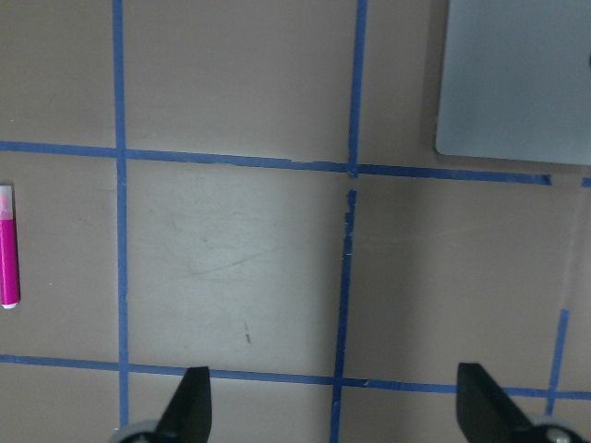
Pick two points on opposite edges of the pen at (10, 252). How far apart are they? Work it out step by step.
Physical size ≈ 13.5 cm
Edges: (10, 185), (10, 308)
Apparent size = 308 − 185 = 123 px
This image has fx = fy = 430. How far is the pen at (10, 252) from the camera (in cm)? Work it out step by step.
Depth = focal length × physical size ÷ apparent size = 430 × 13.5 ÷ 123 = 47.2 cm
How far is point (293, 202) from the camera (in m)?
0.452
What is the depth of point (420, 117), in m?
0.434
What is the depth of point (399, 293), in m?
0.468
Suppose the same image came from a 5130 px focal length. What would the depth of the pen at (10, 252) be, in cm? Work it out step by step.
Depth = focal length × physical size ÷ apparent size = 5130 × 13.5 ÷ 123 = 563.0 cm
